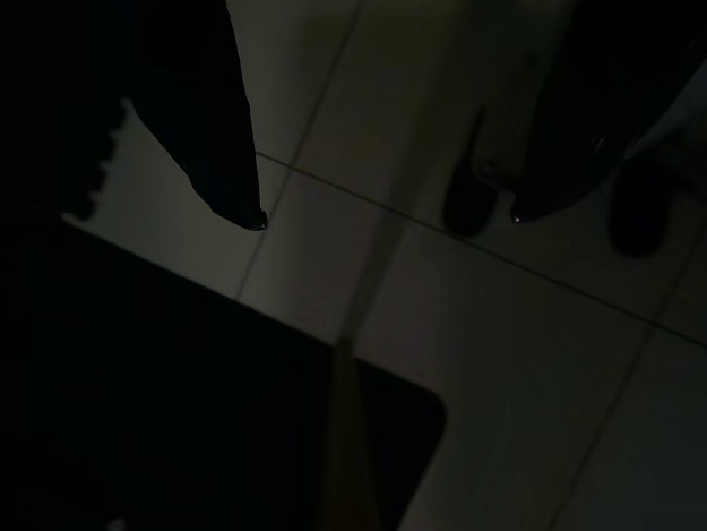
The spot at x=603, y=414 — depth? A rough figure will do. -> 621 mm
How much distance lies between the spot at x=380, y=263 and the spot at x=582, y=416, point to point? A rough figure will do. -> 357 mm
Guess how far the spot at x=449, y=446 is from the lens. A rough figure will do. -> 646 mm
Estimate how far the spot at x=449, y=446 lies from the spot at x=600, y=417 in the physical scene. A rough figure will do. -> 214 mm
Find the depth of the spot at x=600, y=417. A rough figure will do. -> 621 mm
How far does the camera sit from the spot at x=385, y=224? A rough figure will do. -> 639 mm
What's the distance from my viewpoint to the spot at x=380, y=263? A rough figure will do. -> 643 mm
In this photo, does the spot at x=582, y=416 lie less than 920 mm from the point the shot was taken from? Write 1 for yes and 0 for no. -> 1
